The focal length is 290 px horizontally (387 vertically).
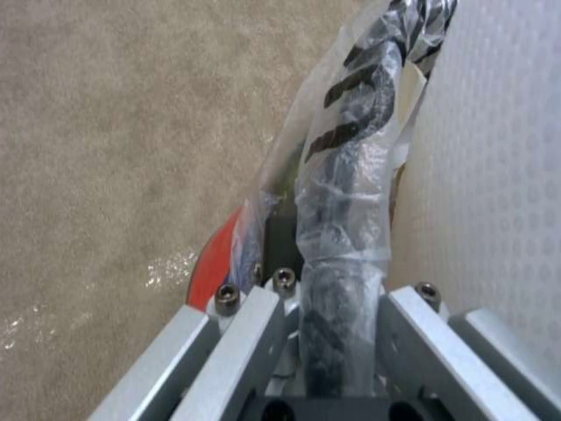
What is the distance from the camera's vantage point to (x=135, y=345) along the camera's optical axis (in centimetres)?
38.8

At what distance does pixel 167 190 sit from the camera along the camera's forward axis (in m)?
0.490

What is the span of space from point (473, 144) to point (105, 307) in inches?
17.59

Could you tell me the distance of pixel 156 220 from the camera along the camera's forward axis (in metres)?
0.465

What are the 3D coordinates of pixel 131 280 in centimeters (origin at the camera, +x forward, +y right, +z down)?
(41.9, -21.9, 8.2)

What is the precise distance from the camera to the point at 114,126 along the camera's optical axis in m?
0.504

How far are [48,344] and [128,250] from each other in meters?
0.128

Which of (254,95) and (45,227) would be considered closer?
(45,227)

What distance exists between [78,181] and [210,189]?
20.5cm

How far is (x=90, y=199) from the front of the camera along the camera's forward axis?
1.459 ft

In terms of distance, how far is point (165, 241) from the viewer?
456 millimetres

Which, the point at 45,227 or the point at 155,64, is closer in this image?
the point at 45,227

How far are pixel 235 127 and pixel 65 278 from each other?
1.140ft

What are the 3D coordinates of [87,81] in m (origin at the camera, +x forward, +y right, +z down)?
(0.521, -0.353, -0.174)

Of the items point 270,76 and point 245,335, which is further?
point 270,76

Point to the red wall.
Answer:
(213,265)

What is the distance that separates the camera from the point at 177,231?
0.469 m

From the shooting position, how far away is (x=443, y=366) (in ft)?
0.216
